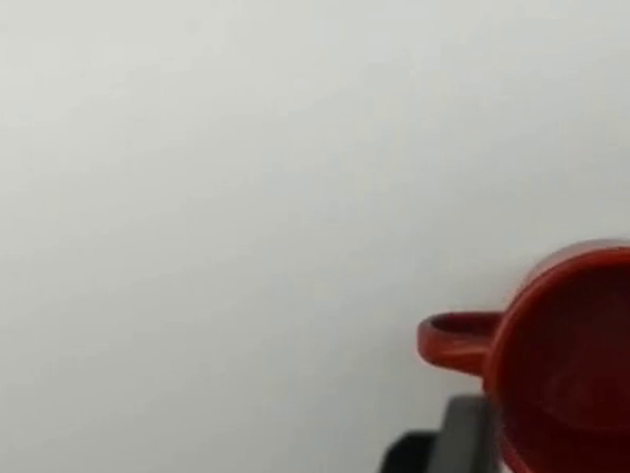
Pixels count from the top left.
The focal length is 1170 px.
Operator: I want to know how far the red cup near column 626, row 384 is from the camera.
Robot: 44.0 cm
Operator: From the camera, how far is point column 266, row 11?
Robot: 46.4 cm
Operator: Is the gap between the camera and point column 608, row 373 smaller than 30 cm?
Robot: No
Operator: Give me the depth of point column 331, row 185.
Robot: 46.6 cm
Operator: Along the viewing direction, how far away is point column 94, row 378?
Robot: 49.1 cm
